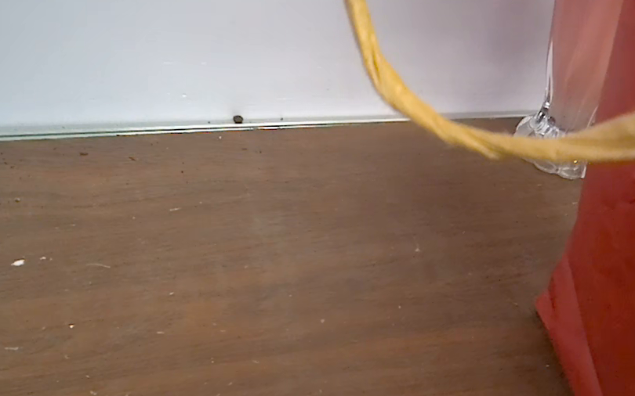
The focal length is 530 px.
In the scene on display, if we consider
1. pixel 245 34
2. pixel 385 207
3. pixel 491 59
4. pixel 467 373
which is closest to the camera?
pixel 467 373

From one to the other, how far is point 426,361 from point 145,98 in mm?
314

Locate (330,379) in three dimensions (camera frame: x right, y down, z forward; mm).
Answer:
(7, 86, 257)

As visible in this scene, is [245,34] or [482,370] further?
[245,34]

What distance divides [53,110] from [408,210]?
0.28 m

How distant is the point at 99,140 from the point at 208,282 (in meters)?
0.17

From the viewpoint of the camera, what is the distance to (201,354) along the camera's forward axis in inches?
10.75

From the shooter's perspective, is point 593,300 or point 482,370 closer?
point 593,300

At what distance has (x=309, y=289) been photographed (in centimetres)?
31.0

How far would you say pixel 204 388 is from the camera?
0.840 ft

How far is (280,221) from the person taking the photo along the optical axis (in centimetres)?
36.1

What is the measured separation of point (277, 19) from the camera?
46.2cm

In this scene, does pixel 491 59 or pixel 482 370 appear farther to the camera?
pixel 491 59

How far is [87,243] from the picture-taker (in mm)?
343

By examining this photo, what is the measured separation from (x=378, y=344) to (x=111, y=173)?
228 mm

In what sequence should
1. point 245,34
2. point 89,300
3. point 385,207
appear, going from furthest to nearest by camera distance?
point 245,34, point 385,207, point 89,300

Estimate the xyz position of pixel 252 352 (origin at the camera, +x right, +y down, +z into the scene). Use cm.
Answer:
(-3.3, 7.6, 27.2)

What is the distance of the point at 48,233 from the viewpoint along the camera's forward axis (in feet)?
1.15

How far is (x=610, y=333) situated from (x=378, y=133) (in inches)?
11.30

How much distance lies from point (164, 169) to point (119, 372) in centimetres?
17.0

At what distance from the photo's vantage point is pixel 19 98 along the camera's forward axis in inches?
17.89

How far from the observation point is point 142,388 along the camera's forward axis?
0.26 meters

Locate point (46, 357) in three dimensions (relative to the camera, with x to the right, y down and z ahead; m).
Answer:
(-0.130, 0.076, 0.275)
